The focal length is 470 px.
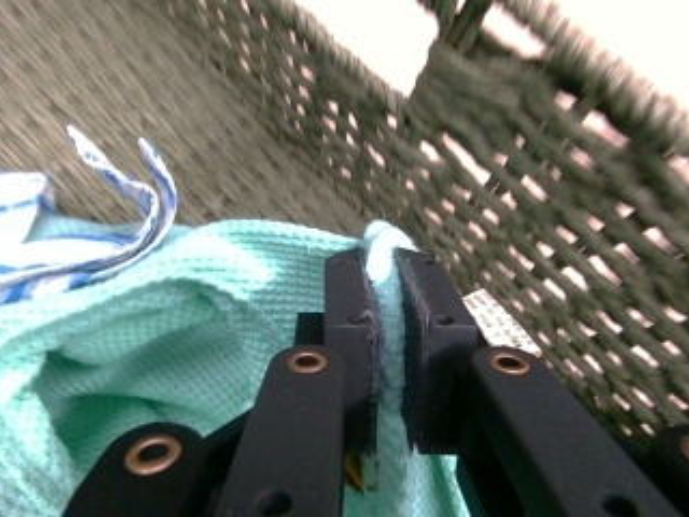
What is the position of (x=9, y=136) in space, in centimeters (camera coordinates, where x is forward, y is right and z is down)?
(18.0, -13.2, -4.8)

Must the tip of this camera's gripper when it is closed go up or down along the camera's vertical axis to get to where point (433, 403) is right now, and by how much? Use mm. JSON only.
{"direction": "down", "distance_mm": 18}

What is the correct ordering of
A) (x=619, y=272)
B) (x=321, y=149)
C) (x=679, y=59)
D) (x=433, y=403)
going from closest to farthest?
1. (x=433, y=403)
2. (x=619, y=272)
3. (x=321, y=149)
4. (x=679, y=59)

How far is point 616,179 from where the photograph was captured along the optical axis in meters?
0.102

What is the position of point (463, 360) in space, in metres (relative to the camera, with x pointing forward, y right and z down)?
(0.079, 0.020, 0.017)

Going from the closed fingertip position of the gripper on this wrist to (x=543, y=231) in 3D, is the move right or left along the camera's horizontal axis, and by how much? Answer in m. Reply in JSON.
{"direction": "right", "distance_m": 0.048}

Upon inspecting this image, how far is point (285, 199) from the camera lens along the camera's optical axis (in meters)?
0.193

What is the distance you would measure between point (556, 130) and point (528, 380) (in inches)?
2.41

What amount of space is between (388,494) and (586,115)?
0.086 meters

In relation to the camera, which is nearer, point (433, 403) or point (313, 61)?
point (433, 403)

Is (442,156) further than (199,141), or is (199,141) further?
(199,141)

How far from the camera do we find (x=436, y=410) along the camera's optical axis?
0.082 metres

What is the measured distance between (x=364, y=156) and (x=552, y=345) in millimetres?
95

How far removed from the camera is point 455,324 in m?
0.080

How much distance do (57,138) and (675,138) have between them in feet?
0.663

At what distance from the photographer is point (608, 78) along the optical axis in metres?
0.086

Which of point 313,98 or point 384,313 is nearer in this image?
point 384,313

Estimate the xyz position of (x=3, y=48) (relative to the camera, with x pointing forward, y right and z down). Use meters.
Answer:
(0.192, -0.143, -0.088)

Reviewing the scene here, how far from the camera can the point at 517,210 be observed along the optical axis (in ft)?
0.434

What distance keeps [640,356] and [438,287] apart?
87 millimetres

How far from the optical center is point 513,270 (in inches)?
6.04

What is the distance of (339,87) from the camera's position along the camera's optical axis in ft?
0.488

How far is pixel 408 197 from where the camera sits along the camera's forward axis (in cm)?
16.7

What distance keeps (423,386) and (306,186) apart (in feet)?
0.425

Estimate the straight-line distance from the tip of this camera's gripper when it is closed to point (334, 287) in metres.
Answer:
0.023

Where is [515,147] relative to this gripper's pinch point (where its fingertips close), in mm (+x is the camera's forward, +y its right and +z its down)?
(1, 34, -35)

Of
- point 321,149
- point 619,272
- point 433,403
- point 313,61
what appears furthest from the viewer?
point 321,149
